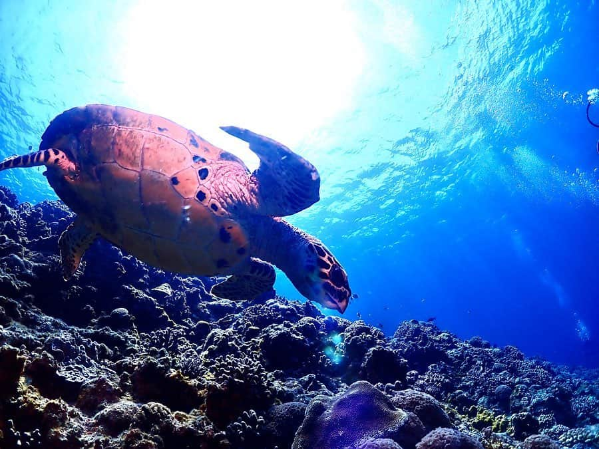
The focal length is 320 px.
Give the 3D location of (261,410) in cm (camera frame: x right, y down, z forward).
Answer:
(-44, 212, 362)

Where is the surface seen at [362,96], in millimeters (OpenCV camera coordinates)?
(3933, -7991, 19844)

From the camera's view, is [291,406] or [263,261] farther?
[263,261]

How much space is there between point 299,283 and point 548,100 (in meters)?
29.9

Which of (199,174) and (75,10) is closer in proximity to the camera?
(199,174)

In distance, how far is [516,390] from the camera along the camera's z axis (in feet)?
25.1

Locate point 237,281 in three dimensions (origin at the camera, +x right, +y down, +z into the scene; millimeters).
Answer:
(-1056, 972, 5387)

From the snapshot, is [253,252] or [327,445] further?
[253,252]

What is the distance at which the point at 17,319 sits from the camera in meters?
3.96

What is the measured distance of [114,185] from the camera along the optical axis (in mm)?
4125

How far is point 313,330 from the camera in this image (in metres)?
6.27

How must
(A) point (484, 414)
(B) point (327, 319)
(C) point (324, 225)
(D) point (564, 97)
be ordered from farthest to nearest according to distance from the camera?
(C) point (324, 225)
(D) point (564, 97)
(B) point (327, 319)
(A) point (484, 414)

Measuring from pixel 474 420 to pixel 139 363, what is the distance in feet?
18.2

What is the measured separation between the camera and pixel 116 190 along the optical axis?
412 cm

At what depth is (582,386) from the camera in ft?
38.8

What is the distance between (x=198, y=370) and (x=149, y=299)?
272 centimetres

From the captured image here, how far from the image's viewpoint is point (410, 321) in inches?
471

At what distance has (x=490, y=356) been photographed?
9.97 metres

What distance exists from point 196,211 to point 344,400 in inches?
109

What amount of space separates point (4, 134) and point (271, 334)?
27621mm

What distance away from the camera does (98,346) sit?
4227 millimetres

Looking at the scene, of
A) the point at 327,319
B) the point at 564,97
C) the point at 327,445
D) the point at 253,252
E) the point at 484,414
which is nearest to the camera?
the point at 327,445

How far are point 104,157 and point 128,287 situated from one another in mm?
2893
